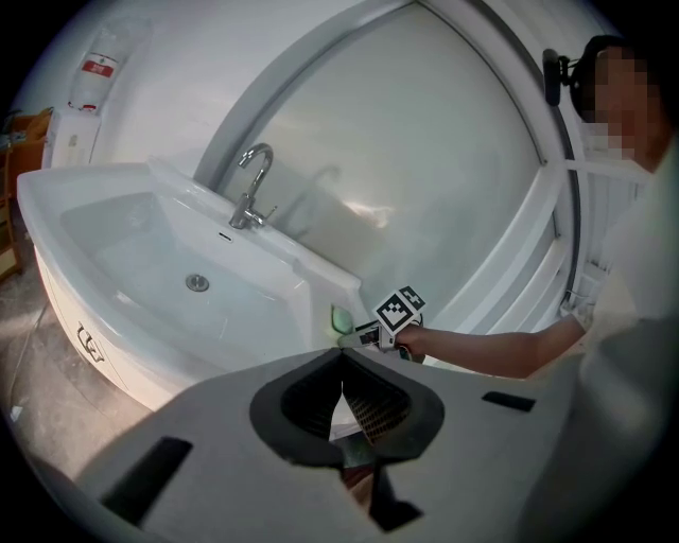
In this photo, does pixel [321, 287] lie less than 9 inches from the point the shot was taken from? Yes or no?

no

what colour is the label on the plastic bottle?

Red

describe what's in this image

A fisheye view over a gripper shows a white washbasin with a chrome tap, a mirror-like panel behind it, and a person at the right reaching toward a green object on the basin's edge with a device carrying black-and-white markers.

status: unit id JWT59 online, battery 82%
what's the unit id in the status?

JWT59

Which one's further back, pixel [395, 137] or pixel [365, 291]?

pixel [365, 291]

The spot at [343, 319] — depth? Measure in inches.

16.0 inches

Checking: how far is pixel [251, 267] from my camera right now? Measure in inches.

18.1 inches

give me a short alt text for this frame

Wide-angle gripper view of a person working beside a white bathroom sink.

